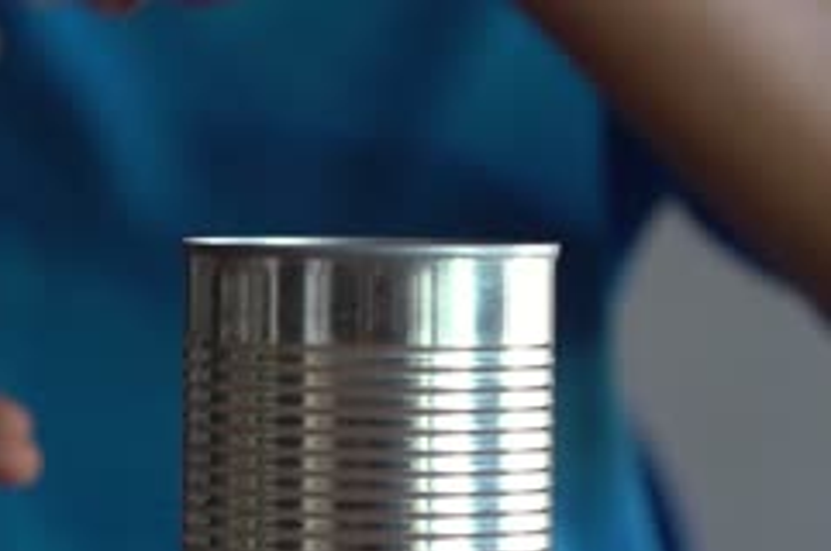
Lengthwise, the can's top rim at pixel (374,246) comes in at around 7 cm.
